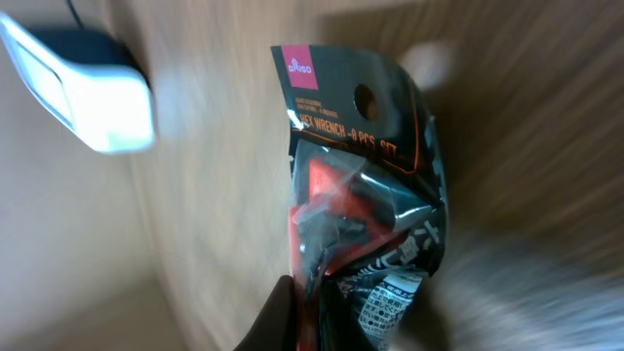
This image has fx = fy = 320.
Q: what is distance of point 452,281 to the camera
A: It's 0.092 metres away.
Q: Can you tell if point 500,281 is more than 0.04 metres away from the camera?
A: Yes.
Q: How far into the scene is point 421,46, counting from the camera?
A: Approximately 0.079 metres.
